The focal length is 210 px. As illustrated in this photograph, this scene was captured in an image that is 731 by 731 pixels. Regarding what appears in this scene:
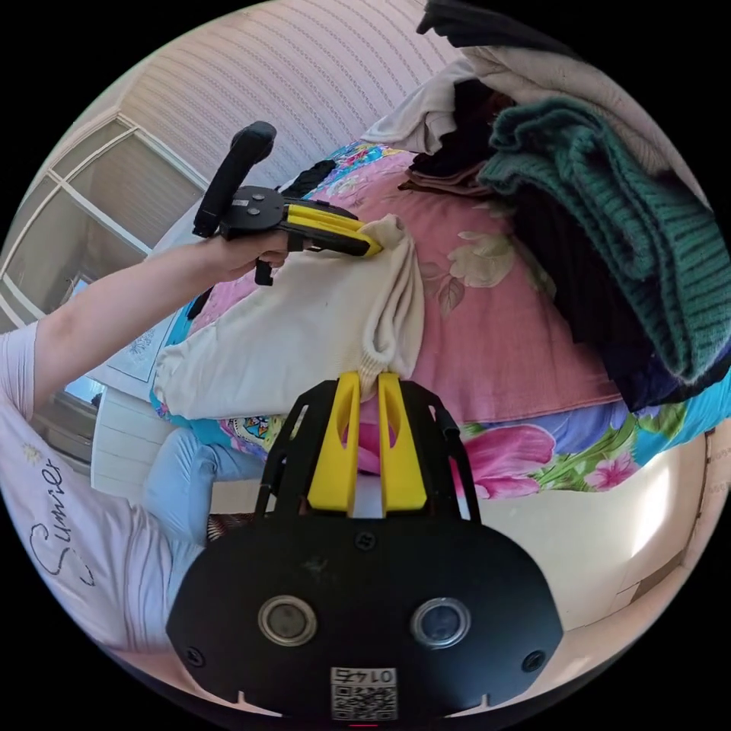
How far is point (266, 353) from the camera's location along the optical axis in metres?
0.305

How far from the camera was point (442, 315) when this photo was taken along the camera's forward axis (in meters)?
0.203

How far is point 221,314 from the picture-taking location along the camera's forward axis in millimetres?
568

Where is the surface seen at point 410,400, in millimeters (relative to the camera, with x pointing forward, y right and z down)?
(96, 21, 12)

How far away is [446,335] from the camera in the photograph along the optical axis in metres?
0.194

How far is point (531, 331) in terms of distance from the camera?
15.3 centimetres

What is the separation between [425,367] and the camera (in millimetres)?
195

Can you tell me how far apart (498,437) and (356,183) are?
2.193 ft

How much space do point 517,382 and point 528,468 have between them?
3.47 inches

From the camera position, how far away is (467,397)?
169mm

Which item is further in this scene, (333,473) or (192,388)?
(192,388)

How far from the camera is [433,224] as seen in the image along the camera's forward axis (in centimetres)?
25.3

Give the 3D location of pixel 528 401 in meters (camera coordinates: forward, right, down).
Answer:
(0.141, 0.131, 0.022)

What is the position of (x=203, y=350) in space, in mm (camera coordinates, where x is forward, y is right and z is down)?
(475, -431, -62)

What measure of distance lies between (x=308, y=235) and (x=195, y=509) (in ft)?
2.040

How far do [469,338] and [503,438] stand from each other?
94mm

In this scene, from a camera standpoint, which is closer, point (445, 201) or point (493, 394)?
point (493, 394)

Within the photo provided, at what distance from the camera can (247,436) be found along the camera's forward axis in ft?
1.061

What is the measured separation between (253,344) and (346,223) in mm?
243

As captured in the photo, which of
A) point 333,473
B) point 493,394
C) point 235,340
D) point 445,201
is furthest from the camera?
point 235,340

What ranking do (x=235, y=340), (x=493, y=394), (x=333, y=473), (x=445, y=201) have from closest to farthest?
(x=333, y=473) → (x=493, y=394) → (x=445, y=201) → (x=235, y=340)

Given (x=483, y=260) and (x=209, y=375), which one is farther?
(x=209, y=375)

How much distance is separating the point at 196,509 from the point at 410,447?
0.610 meters
